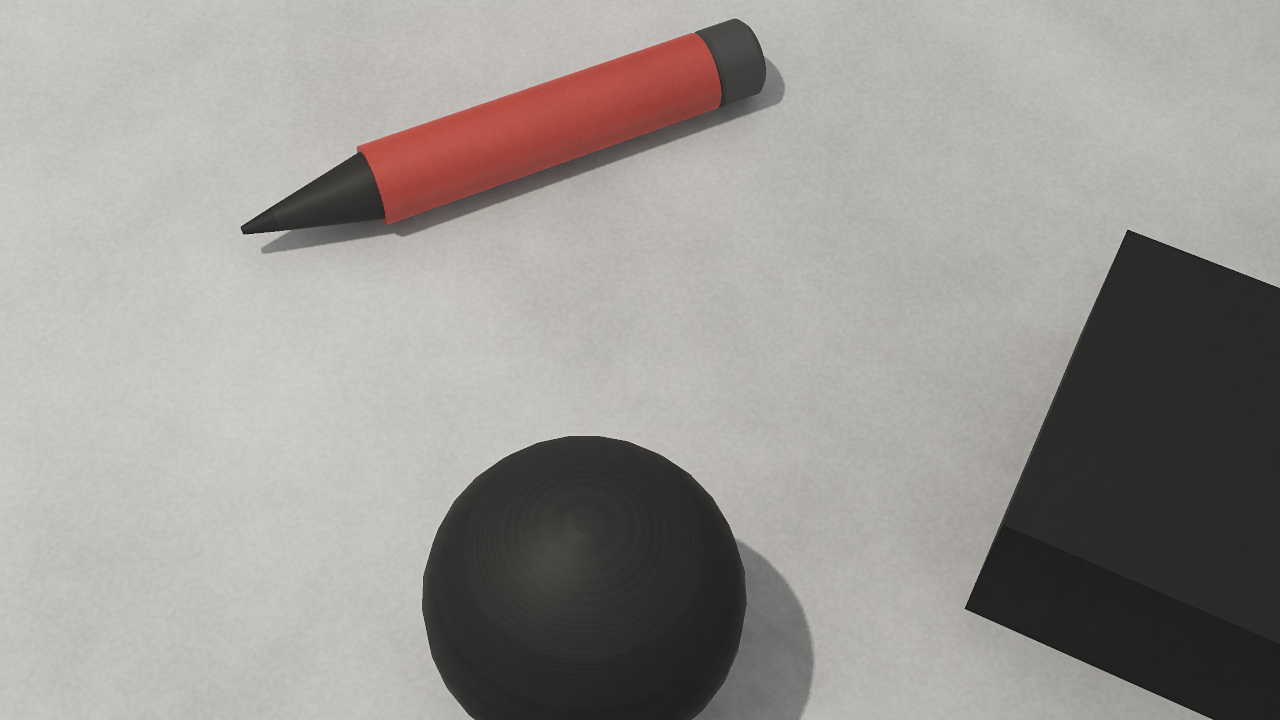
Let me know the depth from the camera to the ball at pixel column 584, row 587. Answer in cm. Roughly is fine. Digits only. 19
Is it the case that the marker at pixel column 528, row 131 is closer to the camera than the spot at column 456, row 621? No
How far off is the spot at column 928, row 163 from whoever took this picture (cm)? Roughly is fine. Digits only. 27
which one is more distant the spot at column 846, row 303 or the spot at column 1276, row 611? spot at column 846, row 303
